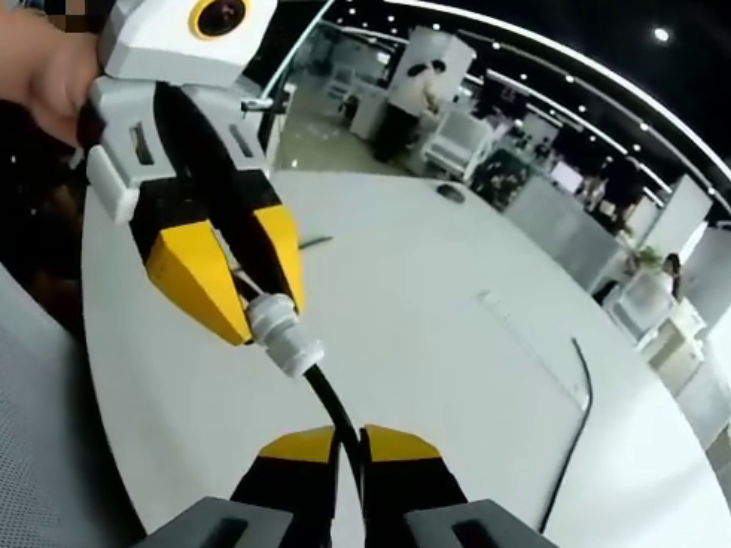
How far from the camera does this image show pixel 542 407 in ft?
1.28

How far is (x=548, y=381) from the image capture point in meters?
0.44

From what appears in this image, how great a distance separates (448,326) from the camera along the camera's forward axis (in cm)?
45.1

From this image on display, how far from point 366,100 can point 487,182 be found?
205.3 cm

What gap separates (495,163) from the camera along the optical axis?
2.56 metres

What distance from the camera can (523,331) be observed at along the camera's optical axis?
527mm

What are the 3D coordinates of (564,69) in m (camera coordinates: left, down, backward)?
(-2.989, -2.948, -3.174)

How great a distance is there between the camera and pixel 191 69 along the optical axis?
0.359 feet

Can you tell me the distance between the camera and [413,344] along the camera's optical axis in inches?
15.50

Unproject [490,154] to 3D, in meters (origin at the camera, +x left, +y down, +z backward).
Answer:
(-1.160, -1.087, -2.583)

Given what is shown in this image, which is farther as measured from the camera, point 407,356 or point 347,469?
point 407,356

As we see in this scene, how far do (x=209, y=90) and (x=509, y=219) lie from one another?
3.705 ft

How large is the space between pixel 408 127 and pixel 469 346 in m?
3.42

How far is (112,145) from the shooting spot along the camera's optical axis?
0.264 feet

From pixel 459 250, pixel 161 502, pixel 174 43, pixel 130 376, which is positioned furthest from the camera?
pixel 459 250

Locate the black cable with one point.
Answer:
(329, 401)

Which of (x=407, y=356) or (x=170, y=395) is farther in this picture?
(x=407, y=356)

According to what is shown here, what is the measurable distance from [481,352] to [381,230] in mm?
292
